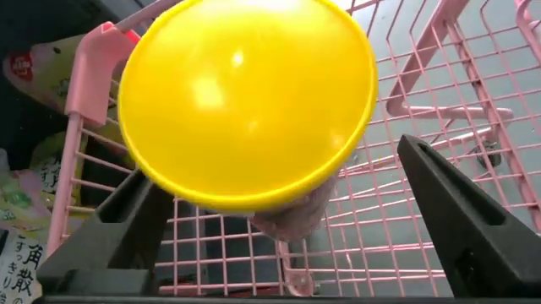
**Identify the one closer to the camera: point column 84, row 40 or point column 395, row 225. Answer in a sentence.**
Comparing point column 84, row 40 with point column 395, row 225, the nearer to the camera is point column 84, row 40.

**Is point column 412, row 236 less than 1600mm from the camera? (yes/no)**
yes

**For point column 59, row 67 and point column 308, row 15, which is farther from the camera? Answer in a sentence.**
Ranking point column 59, row 67 and point column 308, row 15 by depth, the farther comes out as point column 59, row 67.

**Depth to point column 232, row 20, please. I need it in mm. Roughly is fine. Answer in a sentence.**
The camera is separated from point column 232, row 20 by 80mm.

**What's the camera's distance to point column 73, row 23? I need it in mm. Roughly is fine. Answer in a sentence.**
From the lens, point column 73, row 23 is about 301mm away.

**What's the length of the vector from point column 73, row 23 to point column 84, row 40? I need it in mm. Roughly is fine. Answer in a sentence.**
The Euclidean distance from point column 73, row 23 to point column 84, row 40 measures 103mm.

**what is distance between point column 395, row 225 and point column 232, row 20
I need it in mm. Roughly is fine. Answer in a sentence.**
The distance separating point column 395, row 225 and point column 232, row 20 is roughly 789mm.

